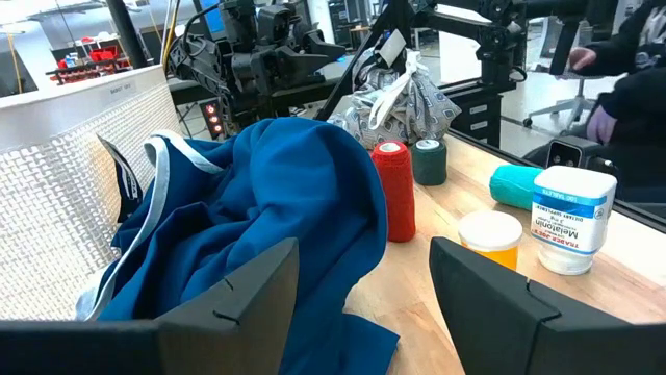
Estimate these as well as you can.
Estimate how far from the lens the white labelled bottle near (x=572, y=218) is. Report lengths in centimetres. 25.9
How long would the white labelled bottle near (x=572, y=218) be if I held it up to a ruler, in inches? 3.5
